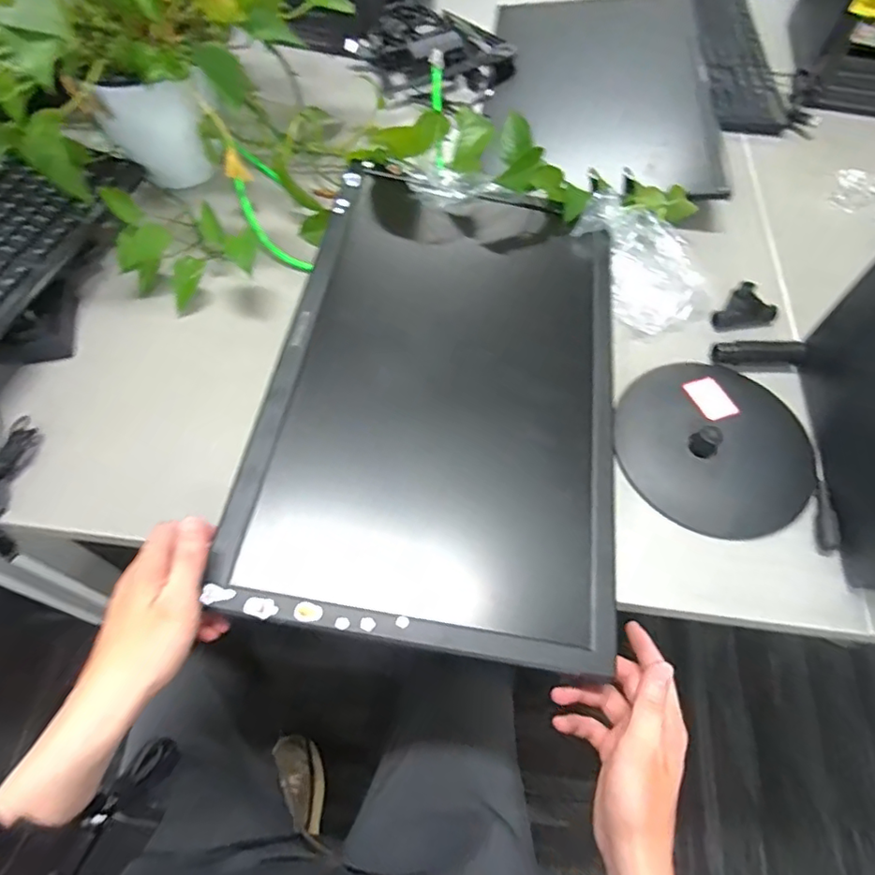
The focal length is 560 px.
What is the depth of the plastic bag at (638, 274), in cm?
63.9
